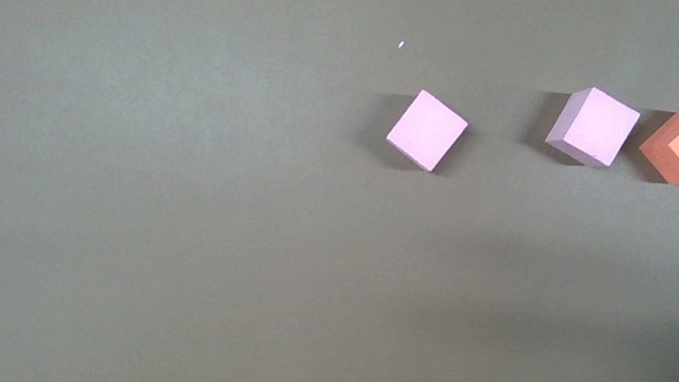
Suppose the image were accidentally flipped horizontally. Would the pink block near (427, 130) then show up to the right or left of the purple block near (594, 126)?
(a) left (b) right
b
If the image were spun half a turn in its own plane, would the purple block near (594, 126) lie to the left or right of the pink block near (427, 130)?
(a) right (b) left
b
